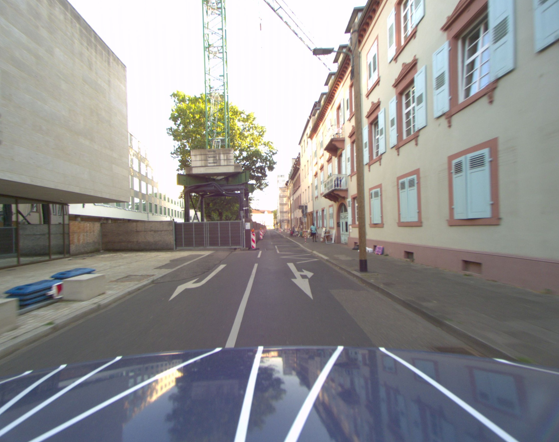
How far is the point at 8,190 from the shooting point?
22.8 ft

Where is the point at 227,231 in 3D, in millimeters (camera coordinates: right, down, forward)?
(-3647, 761, 16012)

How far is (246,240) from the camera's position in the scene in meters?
16.0

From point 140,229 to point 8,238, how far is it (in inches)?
320

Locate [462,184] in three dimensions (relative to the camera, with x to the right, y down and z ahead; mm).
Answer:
(4626, -908, 6457)

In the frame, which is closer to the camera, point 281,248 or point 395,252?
point 395,252

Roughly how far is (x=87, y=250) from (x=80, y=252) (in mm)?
665

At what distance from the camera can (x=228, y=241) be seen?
52.7ft

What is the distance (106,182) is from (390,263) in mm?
13108

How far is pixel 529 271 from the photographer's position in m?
5.02

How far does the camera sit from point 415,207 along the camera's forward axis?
340 inches

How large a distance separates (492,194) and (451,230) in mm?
1445

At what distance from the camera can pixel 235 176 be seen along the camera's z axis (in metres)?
21.7

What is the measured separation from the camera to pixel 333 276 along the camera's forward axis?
8.18 m

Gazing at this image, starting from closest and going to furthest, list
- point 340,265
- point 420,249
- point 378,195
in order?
1. point 420,249
2. point 340,265
3. point 378,195

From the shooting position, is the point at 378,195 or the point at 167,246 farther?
the point at 167,246

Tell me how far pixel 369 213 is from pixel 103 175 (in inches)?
514

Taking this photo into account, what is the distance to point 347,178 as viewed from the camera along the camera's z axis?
15.7m

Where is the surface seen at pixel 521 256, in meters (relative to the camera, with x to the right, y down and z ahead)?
(4.88, 0.73, 5.21)

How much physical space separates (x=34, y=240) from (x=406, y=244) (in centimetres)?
2129

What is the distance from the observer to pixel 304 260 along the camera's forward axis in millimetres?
11545

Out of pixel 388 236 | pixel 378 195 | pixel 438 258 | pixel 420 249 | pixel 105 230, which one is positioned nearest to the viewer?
pixel 438 258

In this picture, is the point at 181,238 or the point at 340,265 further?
the point at 181,238
